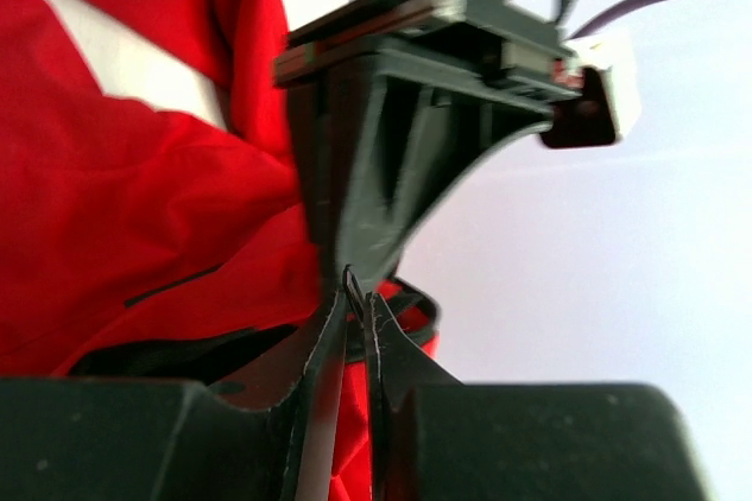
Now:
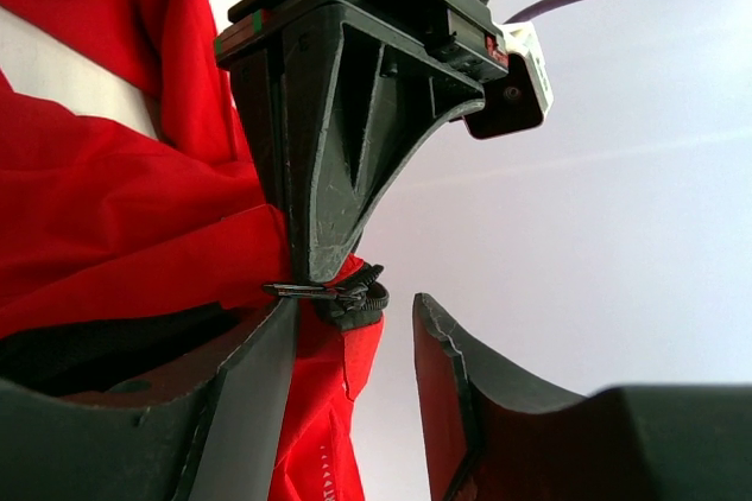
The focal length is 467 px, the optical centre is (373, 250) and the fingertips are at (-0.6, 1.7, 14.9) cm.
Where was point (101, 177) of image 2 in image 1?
[177, 170]
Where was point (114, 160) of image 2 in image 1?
[189, 153]
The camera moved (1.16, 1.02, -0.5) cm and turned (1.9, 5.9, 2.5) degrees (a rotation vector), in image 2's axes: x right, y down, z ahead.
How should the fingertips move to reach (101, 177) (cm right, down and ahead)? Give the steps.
Match in image 1: (177, 170)
Lens distortion: small
Without the rotation = (177, 170) rotated by (-1.9, -5.9, -2.5) degrees = (116, 192)
Disparity in x = 116 - 101 = 15 px
Pixels from centre = 116 - 373 = -257 px
Depth = (focal length * move right - pixels from centre * move ahead) / disparity = (467 * 1.16 - (-257) * (-0.5)) / 15 = (541.72 - 128.5) / 15 = 413.22 / 15 = 27.5 cm
Right of the camera ~ -16.2 cm
Down from the camera ~ -4.4 cm
From the fingertips = (right, down, depth) - fingertips = (-16.2, -4.4, 27.5) - (-0.6, 1.7, 14.9) = (-15.6, -6.1, 12.6) cm
Between the fingers? no
